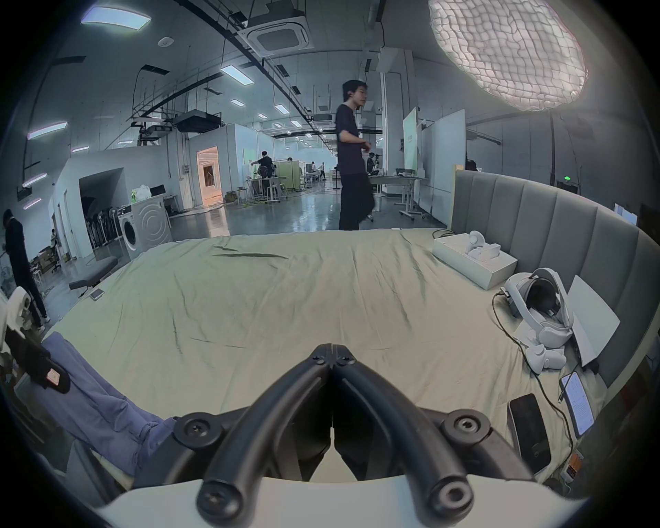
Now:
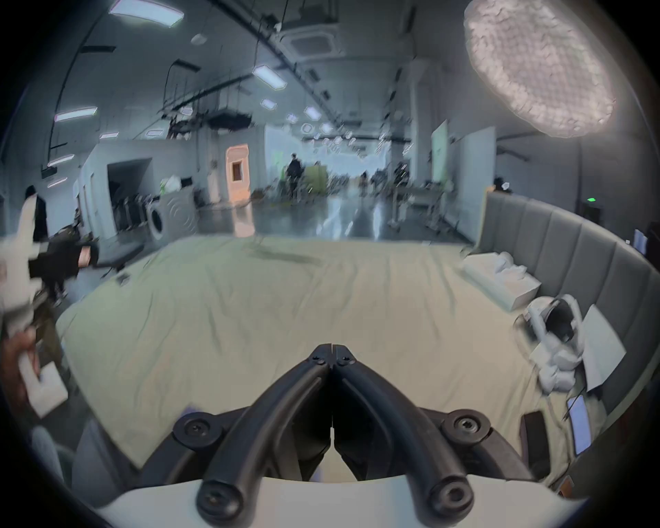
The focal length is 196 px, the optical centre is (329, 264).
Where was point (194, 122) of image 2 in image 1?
[164, 127]
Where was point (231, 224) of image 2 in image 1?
[206, 229]
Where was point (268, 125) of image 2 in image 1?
[238, 125]
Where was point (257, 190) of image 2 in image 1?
[230, 193]
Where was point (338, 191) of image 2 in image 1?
[312, 186]
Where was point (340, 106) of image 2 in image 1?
[311, 100]
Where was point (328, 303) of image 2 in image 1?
[290, 297]
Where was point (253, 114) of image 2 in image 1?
[222, 114]
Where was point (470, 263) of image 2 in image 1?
[440, 244]
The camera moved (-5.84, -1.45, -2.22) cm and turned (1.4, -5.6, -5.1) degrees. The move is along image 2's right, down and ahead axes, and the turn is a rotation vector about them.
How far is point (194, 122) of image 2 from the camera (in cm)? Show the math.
In image 1: (164, 127)
Lens distortion: too large to triangulate
Estimated depth ≈ 467.6 cm
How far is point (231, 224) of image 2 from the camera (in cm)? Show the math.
In image 1: (206, 229)
Lens distortion: too large to triangulate
Estimated depth ≈ 370.4 cm
